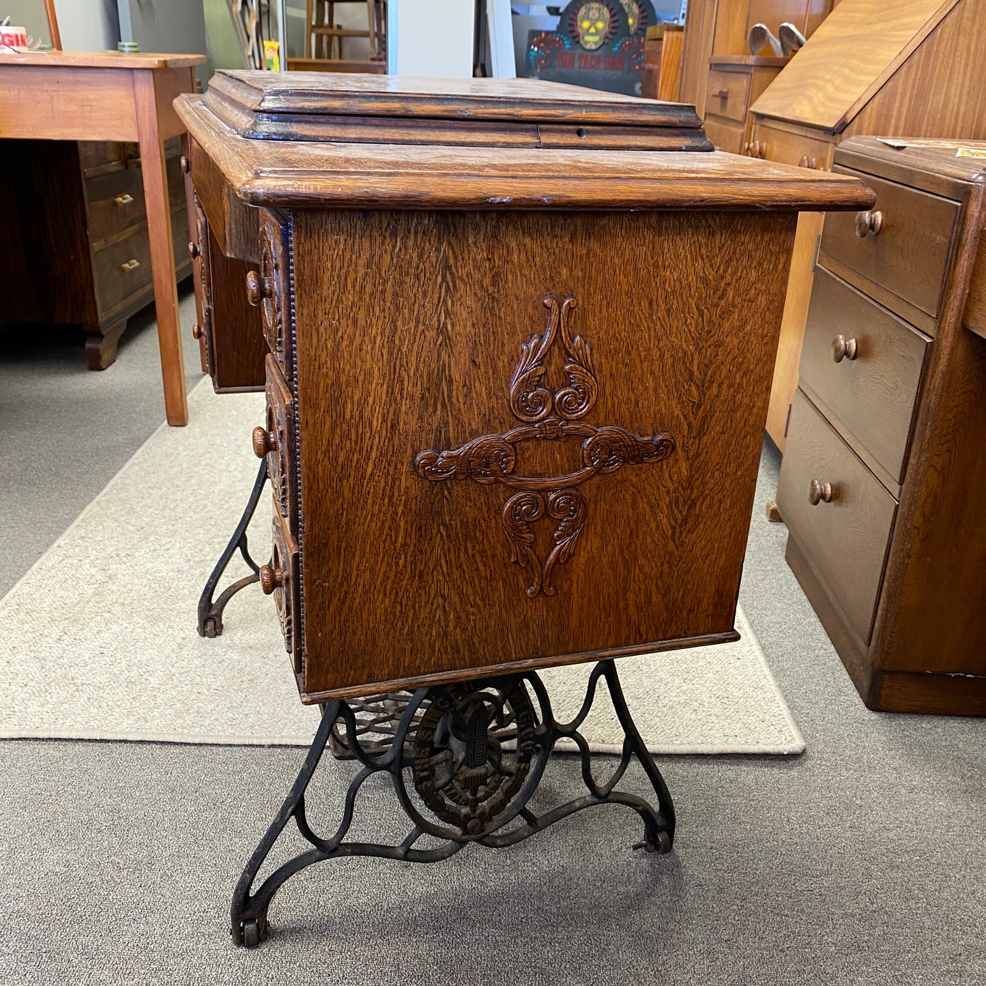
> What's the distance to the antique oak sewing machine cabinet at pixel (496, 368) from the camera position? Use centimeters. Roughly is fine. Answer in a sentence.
Looking through the camera, the antique oak sewing machine cabinet at pixel (496, 368) is about 121 centimeters away.
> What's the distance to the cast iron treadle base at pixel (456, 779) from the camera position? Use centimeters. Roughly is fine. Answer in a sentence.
Looking through the camera, the cast iron treadle base at pixel (456, 779) is about 146 centimeters away.
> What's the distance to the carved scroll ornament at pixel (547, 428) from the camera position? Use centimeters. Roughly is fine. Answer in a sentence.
Looking through the camera, the carved scroll ornament at pixel (547, 428) is about 124 centimeters away.
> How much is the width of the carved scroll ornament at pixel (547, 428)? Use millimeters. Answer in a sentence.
The carved scroll ornament at pixel (547, 428) measures 202 millimeters across.
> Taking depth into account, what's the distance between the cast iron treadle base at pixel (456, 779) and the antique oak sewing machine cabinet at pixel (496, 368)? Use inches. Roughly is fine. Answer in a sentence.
The vector from the cast iron treadle base at pixel (456, 779) to the antique oak sewing machine cabinet at pixel (496, 368) has a length of 18 inches.
